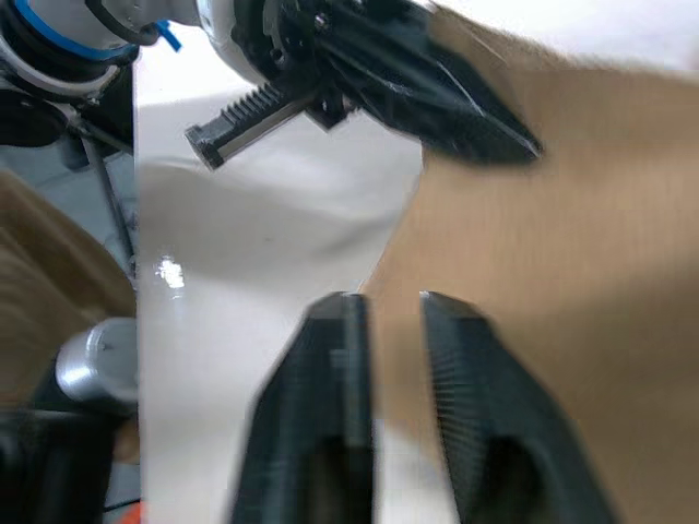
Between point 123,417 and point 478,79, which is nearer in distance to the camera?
point 478,79

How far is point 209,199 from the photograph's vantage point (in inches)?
11.13

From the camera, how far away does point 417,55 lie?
119 mm

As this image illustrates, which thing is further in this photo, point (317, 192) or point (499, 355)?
point (317, 192)

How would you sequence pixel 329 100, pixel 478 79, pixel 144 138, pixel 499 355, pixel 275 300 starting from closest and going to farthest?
1. pixel 499 355
2. pixel 478 79
3. pixel 329 100
4. pixel 275 300
5. pixel 144 138

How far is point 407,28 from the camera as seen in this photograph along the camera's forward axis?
0.401 ft

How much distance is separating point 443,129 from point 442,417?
78 mm

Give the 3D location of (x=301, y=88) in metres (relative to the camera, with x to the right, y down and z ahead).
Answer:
(-0.014, -0.062, 0.154)

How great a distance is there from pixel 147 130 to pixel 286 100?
0.241m

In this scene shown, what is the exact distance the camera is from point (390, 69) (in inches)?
4.86

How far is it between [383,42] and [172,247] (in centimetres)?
19.0

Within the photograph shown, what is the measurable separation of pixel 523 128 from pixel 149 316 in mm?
210

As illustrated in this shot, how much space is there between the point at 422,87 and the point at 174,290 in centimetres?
18.4

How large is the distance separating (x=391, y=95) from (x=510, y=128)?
36 mm

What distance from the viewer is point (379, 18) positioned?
127mm

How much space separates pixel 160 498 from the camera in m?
0.185

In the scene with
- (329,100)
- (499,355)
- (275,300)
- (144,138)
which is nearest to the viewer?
(499,355)

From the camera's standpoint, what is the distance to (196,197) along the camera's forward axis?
28.7 cm

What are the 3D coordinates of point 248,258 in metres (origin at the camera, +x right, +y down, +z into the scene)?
(-0.053, -0.003, 0.248)

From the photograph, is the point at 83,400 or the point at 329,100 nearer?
the point at 329,100

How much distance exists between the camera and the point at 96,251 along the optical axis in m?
0.814

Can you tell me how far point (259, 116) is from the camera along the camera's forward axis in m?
0.152

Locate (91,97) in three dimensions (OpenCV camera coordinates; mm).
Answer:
(-159, -105, 273)
